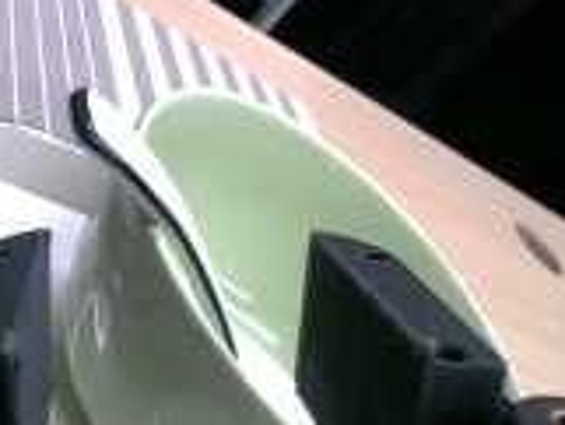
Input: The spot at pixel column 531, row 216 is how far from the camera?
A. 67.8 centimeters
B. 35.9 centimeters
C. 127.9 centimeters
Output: A. 67.8 centimeters
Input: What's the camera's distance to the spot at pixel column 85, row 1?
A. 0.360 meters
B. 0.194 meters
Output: A. 0.360 meters
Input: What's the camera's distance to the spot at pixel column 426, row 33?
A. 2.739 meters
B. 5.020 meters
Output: A. 2.739 meters
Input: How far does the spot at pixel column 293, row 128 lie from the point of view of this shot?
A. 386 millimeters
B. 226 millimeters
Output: B. 226 millimeters
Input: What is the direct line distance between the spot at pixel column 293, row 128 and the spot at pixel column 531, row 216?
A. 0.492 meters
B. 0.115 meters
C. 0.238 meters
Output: A. 0.492 meters
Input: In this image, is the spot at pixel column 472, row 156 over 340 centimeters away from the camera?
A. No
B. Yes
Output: A. No
